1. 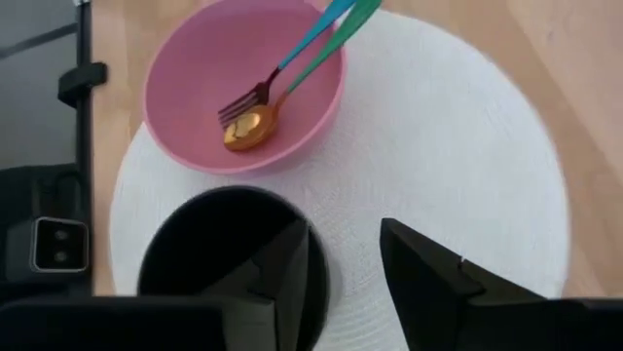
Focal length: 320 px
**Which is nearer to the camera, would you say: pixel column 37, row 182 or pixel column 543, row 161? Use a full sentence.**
Measured from the camera, the closer of pixel column 37, row 182 and pixel column 543, row 161 is pixel column 543, row 161.

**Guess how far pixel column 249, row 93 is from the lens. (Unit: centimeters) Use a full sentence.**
Relative to the camera, pixel column 249, row 93 sits at a depth of 27.6 cm.

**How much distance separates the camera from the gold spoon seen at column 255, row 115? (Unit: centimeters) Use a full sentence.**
In this image, the depth of the gold spoon seen at column 255, row 115 is roughly 26.0 cm.

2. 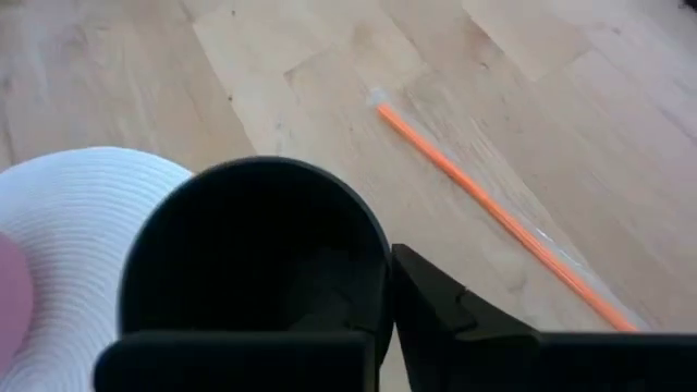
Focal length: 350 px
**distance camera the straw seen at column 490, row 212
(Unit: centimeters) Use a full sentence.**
The straw seen at column 490, row 212 sits 21.4 cm from the camera.

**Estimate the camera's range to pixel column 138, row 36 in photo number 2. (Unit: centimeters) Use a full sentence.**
Pixel column 138, row 36 in photo number 2 sits 31.0 cm from the camera.

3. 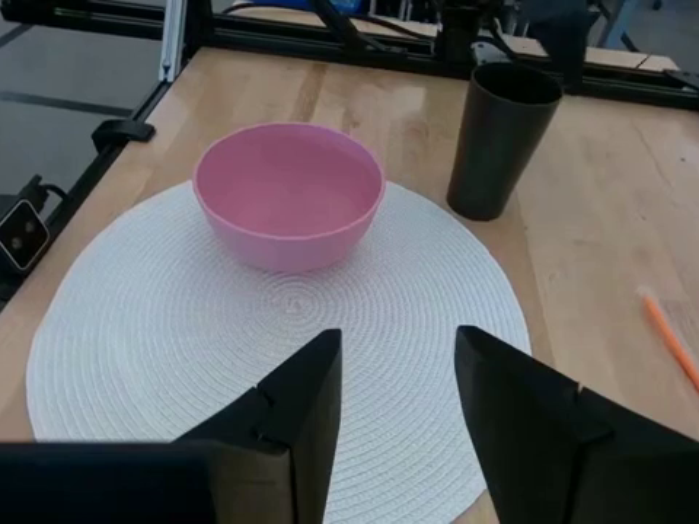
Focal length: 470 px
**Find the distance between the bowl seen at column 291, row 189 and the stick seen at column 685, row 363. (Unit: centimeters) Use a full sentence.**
From the bowl seen at column 291, row 189 to the stick seen at column 685, row 363 it is 35.4 cm.

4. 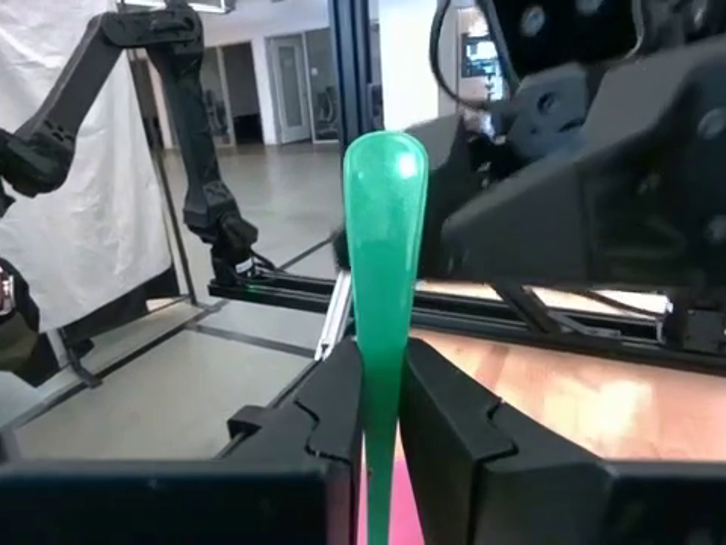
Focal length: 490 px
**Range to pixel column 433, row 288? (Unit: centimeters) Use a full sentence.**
In camera coordinates, pixel column 433, row 288 has a depth of 71.8 cm.

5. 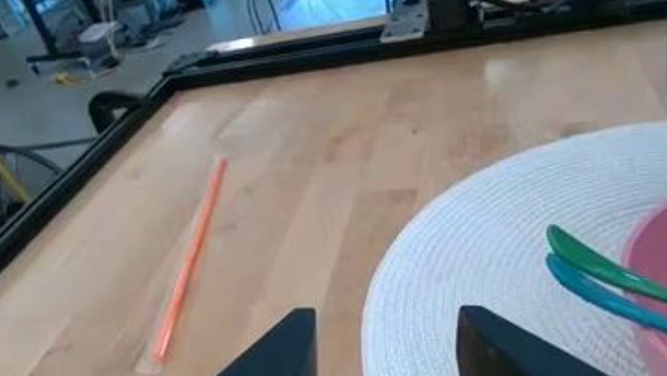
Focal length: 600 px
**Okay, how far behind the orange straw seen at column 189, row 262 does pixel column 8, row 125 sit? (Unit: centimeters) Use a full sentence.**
Seen from the camera, pixel column 8, row 125 lies further off than the orange straw seen at column 189, row 262 by about 346.8 cm.

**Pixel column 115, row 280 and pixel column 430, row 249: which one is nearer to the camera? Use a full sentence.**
Between pixel column 115, row 280 and pixel column 430, row 249, the lens is nearest to pixel column 430, row 249.

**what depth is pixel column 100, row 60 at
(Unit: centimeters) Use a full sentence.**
Pixel column 100, row 60 is at a depth of 459.0 cm.

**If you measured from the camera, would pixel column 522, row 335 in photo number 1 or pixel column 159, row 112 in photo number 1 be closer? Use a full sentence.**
When pixel column 522, row 335 in photo number 1 and pixel column 159, row 112 in photo number 1 are compared by distance to the camera, the closer is pixel column 522, row 335 in photo number 1.

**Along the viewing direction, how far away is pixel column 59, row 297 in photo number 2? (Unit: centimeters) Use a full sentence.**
The camera sees pixel column 59, row 297 in photo number 2 at a depth of 24.9 cm.

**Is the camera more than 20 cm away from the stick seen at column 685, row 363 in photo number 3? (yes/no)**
yes

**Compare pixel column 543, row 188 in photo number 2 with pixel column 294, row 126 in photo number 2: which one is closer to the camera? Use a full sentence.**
Weighing pixel column 543, row 188 in photo number 2 against pixel column 294, row 126 in photo number 2 for camera distance, the nearer is pixel column 543, row 188 in photo number 2.

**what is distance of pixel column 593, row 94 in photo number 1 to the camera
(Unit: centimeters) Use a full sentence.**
Pixel column 593, row 94 in photo number 1 has a depth from the camera of 23.6 cm.

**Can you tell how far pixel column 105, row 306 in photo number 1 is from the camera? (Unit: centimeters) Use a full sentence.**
Pixel column 105, row 306 in photo number 1 sits 3.4 cm from the camera.

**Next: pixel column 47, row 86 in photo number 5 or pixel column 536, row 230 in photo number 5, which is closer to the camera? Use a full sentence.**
Depth-wise, of pixel column 47, row 86 in photo number 5 and pixel column 536, row 230 in photo number 5, the nearer is pixel column 536, row 230 in photo number 5.

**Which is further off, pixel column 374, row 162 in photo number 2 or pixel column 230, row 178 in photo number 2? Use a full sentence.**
Between pixel column 374, row 162 in photo number 2 and pixel column 230, row 178 in photo number 2, the object deeper in the scene is pixel column 374, row 162 in photo number 2.

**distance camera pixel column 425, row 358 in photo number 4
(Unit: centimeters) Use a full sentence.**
Measured from the camera, pixel column 425, row 358 in photo number 4 is 9.3 cm away.

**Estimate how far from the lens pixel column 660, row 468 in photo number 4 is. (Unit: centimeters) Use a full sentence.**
The camera depth at pixel column 660, row 468 in photo number 4 is 3.6 cm.

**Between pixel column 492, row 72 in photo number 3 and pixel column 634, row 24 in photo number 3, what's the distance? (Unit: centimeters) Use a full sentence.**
A string stretched from pixel column 492, row 72 in photo number 3 to pixel column 634, row 24 in photo number 3 would measure 365.5 cm.

